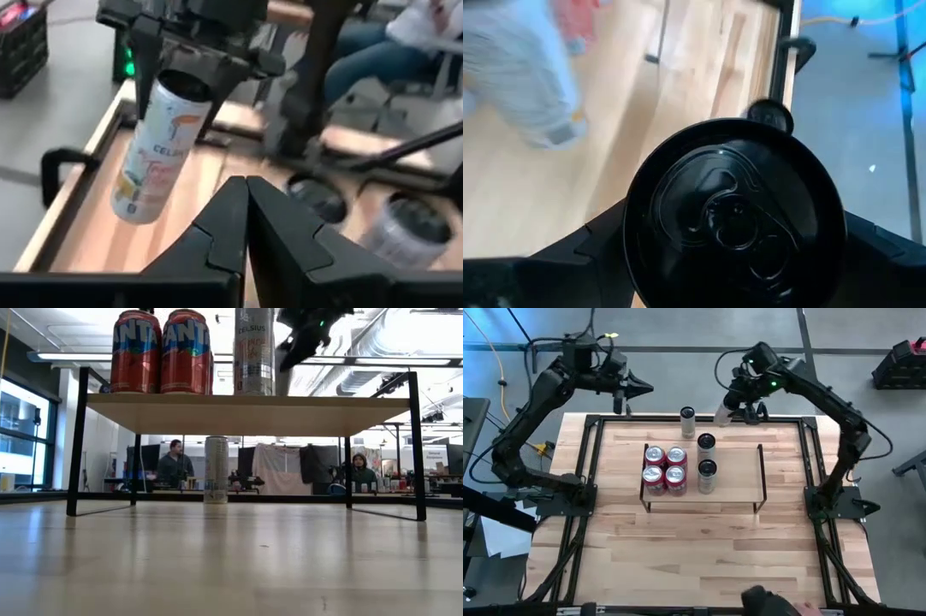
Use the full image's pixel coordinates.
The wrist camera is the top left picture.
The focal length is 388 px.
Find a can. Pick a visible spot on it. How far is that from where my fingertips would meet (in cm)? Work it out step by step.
Where the fingertips would meet: pixel (248, 194), depth ≈ 11.0 cm
Can: pixel (159, 149), depth ≈ 35.3 cm
Forward = object depth − fingertip depth = 35.3 − 11.0 = 24.3 cm
Right of the fingertips ≈ -5.8 cm
Down from the fingertips ≈ 0.1 cm
Distance = √(forward² + right² + down²) = √(24.3² + (-5.8)² + 0.1²) = 25.0 cm
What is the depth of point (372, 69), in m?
2.176
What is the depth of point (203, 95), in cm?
34.8
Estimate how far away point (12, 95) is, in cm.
214.4
